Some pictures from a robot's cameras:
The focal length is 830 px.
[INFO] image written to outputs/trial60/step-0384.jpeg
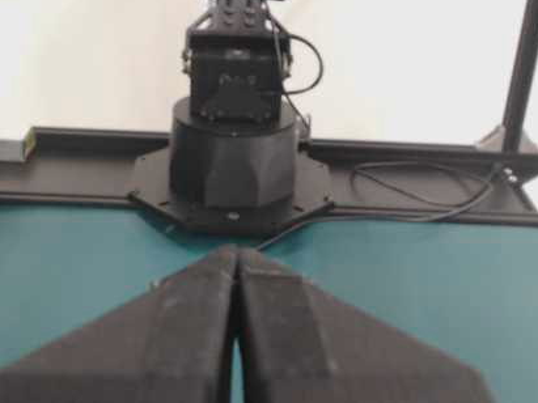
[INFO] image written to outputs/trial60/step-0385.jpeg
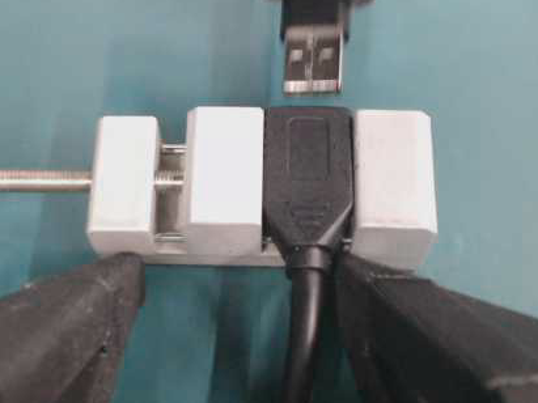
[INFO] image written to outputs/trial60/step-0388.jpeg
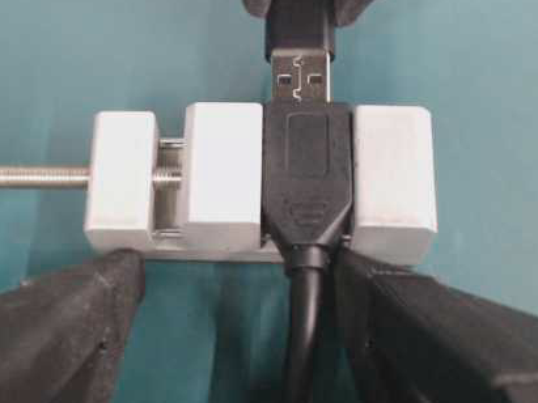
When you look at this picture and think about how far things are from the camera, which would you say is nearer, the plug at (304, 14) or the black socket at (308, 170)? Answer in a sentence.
Checking the plug at (304, 14) against the black socket at (308, 170), the one with less depth is the black socket.
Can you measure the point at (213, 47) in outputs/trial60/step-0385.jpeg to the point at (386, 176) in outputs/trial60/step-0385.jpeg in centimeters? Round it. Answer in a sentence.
As the crow flies, the point at (213, 47) in outputs/trial60/step-0385.jpeg to the point at (386, 176) in outputs/trial60/step-0385.jpeg is 6 cm.
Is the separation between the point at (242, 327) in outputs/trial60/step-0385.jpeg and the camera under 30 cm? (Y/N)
Y
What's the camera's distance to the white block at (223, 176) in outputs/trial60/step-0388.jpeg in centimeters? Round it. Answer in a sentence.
In camera coordinates, the white block at (223, 176) in outputs/trial60/step-0388.jpeg has a depth of 14 cm.
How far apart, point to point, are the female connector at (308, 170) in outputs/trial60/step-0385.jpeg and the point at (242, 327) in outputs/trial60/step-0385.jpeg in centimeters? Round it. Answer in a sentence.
The distance separating the female connector at (308, 170) in outputs/trial60/step-0385.jpeg and the point at (242, 327) in outputs/trial60/step-0385.jpeg is roughly 3 cm.
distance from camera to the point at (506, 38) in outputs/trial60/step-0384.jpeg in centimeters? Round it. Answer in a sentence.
The z-distance from the camera to the point at (506, 38) in outputs/trial60/step-0384.jpeg is 117 cm.
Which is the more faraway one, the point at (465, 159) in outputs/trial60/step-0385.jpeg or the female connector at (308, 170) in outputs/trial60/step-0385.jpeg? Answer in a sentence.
Of the point at (465, 159) in outputs/trial60/step-0385.jpeg and the female connector at (308, 170) in outputs/trial60/step-0385.jpeg, the more distant from the viewpoint is the point at (465, 159) in outputs/trial60/step-0385.jpeg.
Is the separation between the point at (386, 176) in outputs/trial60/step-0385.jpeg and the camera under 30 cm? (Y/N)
Y
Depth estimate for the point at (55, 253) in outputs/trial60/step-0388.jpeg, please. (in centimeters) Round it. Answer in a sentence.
The estimated depth of the point at (55, 253) in outputs/trial60/step-0388.jpeg from the camera is 16 cm.
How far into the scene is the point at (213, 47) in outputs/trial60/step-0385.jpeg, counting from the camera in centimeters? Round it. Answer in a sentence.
From where the picture was taken, the point at (213, 47) in outputs/trial60/step-0385.jpeg is about 19 cm away.
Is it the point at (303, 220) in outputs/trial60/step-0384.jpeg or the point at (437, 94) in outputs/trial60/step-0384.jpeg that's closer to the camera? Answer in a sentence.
Of the point at (303, 220) in outputs/trial60/step-0384.jpeg and the point at (437, 94) in outputs/trial60/step-0384.jpeg, nearest the camera position is the point at (303, 220) in outputs/trial60/step-0384.jpeg.
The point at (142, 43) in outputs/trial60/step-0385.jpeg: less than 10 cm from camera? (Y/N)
N
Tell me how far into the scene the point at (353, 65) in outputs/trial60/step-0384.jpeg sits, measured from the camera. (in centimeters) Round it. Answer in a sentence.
As far as I can tell, the point at (353, 65) in outputs/trial60/step-0384.jpeg is 119 cm from the camera.
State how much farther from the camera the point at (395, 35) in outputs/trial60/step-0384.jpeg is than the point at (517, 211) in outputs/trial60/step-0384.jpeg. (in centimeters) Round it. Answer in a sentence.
The depth gap between the point at (517, 211) in outputs/trial60/step-0384.jpeg and the farther point at (395, 35) in outputs/trial60/step-0384.jpeg is 29 cm.
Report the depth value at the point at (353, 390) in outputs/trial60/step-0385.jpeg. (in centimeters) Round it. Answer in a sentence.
The z-distance from the camera to the point at (353, 390) in outputs/trial60/step-0385.jpeg is 15 cm.
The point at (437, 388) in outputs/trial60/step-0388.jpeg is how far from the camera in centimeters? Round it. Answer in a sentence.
The picture puts the point at (437, 388) in outputs/trial60/step-0388.jpeg at a depth of 10 cm.
